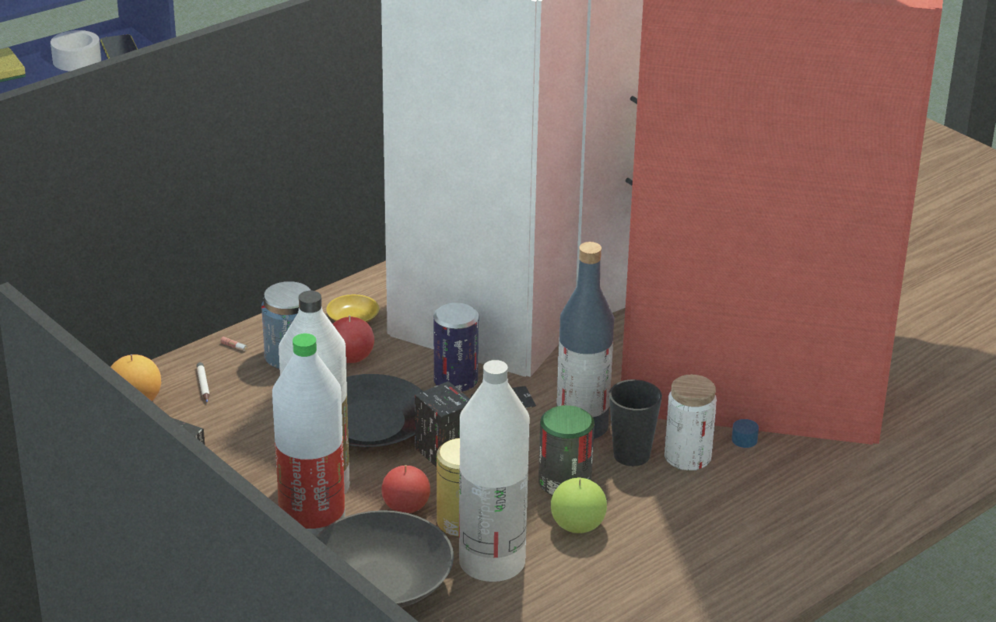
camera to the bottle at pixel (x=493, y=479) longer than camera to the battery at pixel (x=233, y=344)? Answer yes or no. no
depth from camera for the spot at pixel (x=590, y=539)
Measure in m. 2.8 m
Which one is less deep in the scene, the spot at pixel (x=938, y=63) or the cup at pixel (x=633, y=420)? the cup at pixel (x=633, y=420)
